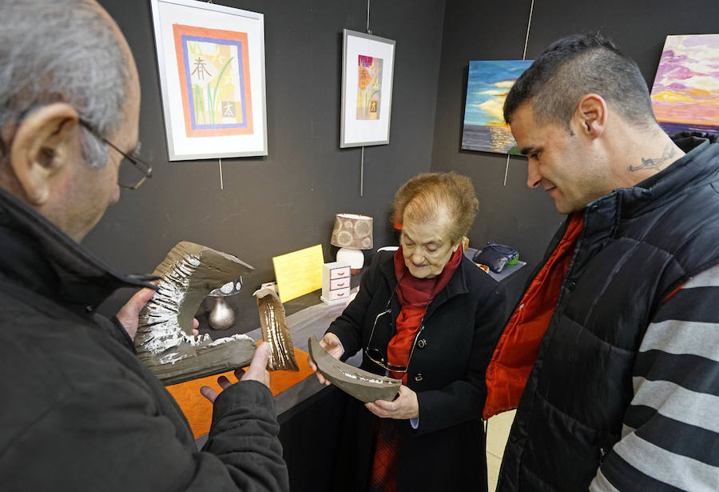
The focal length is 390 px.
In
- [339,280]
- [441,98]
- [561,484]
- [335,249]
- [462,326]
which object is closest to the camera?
[561,484]

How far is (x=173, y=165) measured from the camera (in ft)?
5.87

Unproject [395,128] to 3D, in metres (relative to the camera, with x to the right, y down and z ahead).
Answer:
(0.29, -0.93, 3.07)

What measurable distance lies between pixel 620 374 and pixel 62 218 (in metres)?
1.00

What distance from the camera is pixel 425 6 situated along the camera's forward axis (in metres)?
3.03

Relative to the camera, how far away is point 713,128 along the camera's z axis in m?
2.43

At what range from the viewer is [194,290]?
125 cm

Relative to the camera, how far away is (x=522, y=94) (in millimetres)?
984

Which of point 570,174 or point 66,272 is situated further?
point 570,174

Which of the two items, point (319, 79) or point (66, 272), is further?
point (319, 79)

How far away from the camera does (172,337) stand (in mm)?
1174

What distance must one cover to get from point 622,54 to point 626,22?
2.34 metres

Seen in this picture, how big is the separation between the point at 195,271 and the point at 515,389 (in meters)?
1.06

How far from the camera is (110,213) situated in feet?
5.40

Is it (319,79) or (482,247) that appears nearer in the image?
(319,79)

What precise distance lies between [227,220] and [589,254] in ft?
5.60

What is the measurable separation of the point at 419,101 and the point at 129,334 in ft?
9.35

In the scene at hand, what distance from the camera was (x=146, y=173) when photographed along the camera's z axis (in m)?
0.68

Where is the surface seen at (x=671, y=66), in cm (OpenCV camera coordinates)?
(200, -115, 248)

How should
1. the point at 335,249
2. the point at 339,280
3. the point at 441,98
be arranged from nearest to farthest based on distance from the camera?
the point at 339,280
the point at 335,249
the point at 441,98

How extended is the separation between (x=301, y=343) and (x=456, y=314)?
0.85 metres

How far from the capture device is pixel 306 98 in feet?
7.40

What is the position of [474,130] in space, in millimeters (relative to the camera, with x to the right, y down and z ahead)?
(980, -976, 3291)
